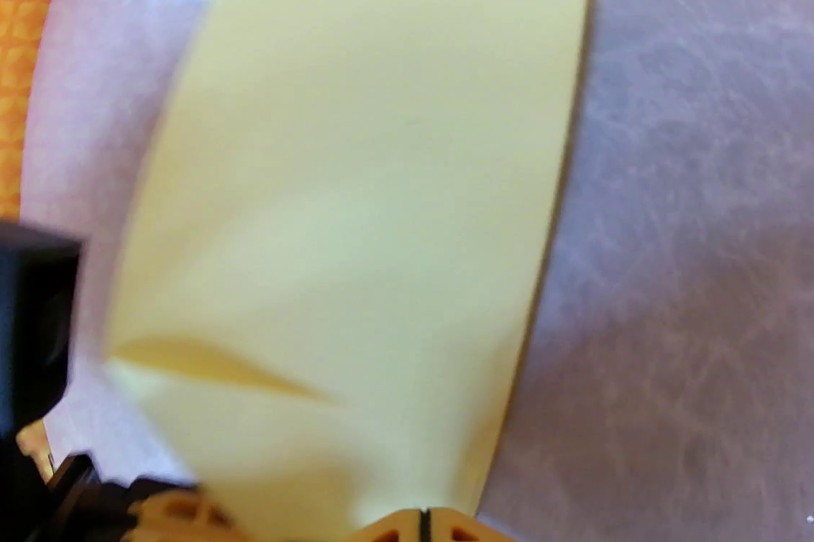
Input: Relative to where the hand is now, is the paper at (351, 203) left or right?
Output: Left
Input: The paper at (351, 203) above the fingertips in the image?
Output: Yes
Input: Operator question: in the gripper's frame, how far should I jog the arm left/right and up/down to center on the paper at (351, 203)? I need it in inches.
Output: Left: 0.6 inches / up: 2.0 inches
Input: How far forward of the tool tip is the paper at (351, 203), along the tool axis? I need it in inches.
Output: 1.5 inches
